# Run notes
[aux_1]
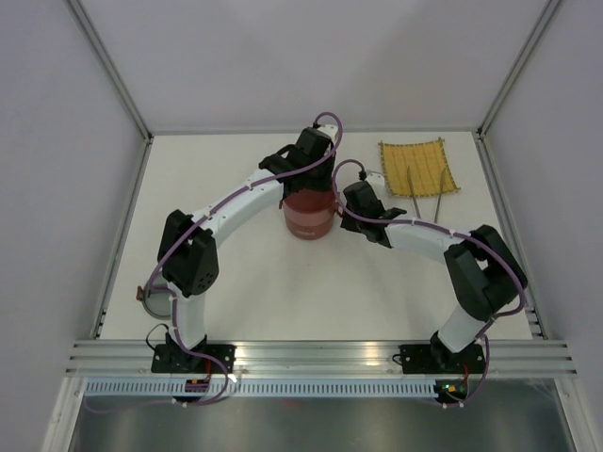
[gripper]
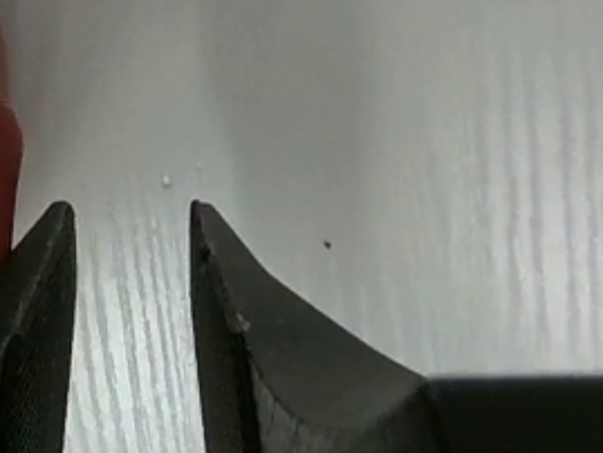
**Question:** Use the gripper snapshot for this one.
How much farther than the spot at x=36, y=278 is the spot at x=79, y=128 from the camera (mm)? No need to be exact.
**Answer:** 85

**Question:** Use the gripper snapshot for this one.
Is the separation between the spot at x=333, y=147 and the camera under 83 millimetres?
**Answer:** no

